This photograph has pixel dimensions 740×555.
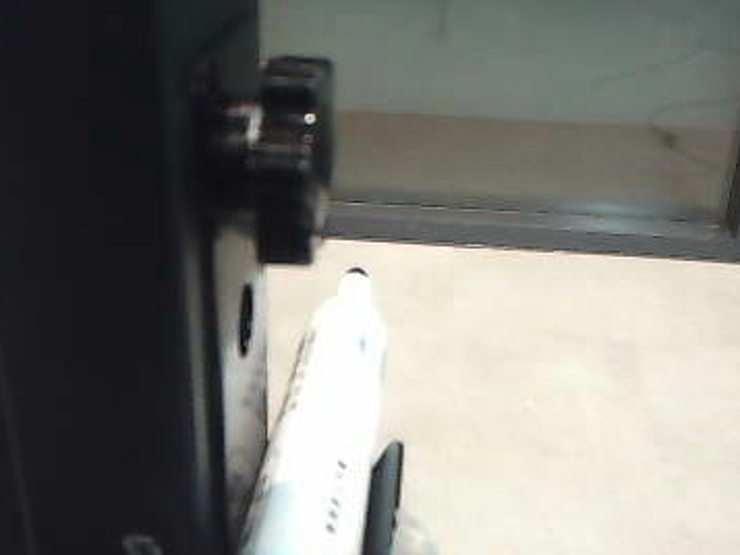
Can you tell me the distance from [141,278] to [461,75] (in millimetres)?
1695

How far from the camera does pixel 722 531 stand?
1.25m

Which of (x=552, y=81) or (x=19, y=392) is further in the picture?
(x=552, y=81)

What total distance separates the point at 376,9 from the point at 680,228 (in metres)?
0.73

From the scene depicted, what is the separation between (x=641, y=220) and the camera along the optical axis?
1.86 meters

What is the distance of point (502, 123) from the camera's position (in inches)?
69.90

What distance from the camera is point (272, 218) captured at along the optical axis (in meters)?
0.09

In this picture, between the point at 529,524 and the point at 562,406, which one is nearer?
the point at 529,524

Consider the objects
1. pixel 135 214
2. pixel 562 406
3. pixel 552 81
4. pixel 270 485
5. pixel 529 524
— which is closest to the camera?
pixel 135 214

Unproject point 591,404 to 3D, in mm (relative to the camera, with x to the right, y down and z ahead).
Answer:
(340, 194, 1465)

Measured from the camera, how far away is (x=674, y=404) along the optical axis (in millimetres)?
1479

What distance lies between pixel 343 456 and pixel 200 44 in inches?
2.45

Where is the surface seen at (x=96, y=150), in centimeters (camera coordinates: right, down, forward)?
(-2.4, -1.1, 8.2)

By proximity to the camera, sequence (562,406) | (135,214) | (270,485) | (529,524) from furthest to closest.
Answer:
(562,406) → (529,524) → (270,485) → (135,214)

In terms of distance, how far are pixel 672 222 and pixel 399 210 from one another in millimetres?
537

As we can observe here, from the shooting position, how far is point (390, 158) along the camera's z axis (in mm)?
1837

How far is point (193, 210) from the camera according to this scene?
88 mm

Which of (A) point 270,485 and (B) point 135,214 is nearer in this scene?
(B) point 135,214

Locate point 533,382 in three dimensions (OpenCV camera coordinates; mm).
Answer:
(260, 165, 1512)

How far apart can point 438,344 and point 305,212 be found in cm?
150.4

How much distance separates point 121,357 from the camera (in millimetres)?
94

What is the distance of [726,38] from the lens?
1.65 meters

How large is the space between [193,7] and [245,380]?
49 mm
